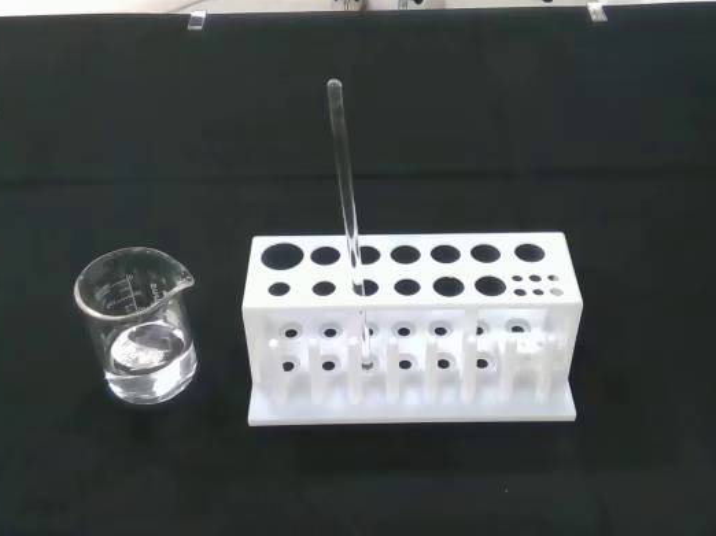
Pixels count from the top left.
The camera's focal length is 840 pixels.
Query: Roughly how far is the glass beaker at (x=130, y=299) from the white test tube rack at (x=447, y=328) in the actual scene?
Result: 23.0 cm.
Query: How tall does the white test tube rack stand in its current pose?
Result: 9.1 cm.
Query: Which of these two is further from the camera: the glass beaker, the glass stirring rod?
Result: The glass beaker.
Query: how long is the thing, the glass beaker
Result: 11.2 cm.
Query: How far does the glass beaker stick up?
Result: 9.7 cm.
